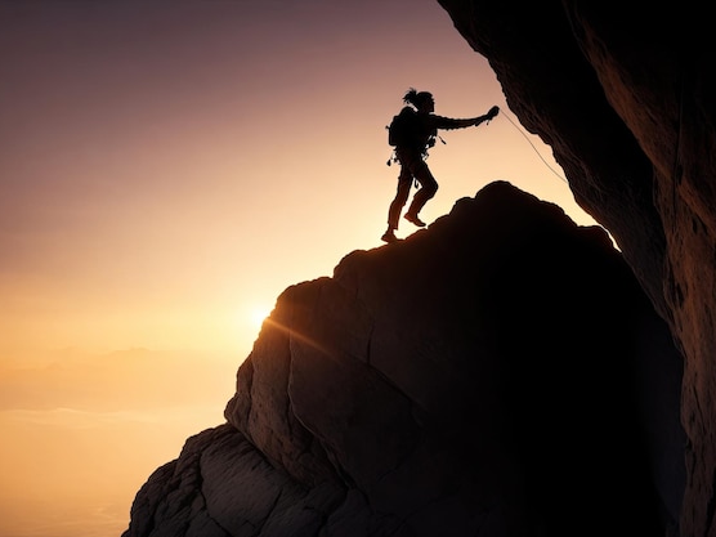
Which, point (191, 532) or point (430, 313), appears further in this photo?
point (191, 532)

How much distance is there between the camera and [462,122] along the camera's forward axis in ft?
43.4

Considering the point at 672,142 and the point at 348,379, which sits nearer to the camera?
the point at 672,142

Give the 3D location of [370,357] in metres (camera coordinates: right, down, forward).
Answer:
(0.32, 2.32, 12.84)

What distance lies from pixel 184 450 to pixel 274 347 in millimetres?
7673

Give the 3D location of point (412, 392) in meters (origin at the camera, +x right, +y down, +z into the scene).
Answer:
(1.38, 3.11, 12.39)

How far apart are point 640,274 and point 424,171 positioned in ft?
19.8

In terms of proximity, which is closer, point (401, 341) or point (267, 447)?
point (401, 341)

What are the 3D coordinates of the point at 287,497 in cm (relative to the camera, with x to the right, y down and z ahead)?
(-199, 652, 1406)

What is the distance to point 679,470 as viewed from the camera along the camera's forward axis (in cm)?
1054

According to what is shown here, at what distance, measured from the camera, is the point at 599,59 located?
293 inches

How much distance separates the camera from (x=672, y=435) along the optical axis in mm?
10940

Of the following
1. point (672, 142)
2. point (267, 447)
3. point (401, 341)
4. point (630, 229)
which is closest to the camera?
point (672, 142)

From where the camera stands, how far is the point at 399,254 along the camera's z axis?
1312cm

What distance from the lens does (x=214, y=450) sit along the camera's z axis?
18.0m

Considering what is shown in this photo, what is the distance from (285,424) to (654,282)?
1023cm

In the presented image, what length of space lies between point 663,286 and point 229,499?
13.1m

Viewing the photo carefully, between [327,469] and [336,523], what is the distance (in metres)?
1.49

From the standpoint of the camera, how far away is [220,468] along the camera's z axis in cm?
1681

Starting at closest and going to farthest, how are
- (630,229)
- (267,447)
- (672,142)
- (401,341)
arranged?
(672,142) → (630,229) → (401,341) → (267,447)

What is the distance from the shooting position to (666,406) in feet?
37.3

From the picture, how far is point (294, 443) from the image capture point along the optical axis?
14.2 m

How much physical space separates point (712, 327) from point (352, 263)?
8.64 m
